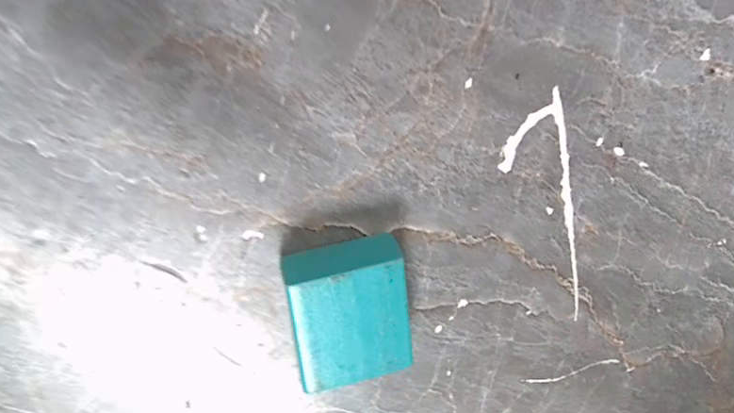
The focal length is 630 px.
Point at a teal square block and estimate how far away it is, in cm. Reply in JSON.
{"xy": [349, 312], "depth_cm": 15.4}
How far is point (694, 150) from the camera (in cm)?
18.5
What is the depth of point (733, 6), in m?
0.173
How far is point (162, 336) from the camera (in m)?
0.160
